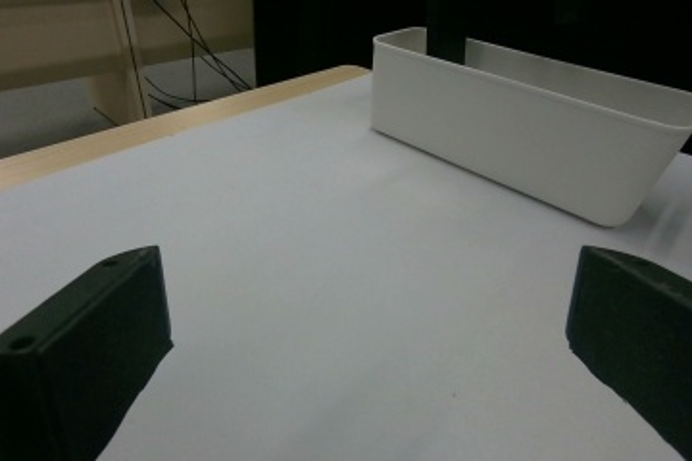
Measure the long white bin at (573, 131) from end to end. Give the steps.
Actual size: about 25.8 cm
Edges: (373, 91), (667, 164)
Apparent size = sqrt((667 - 373)^2 + (164 - 91)^2) = 303 px
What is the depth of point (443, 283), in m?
0.285
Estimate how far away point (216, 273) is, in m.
0.274
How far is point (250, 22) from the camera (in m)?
1.722
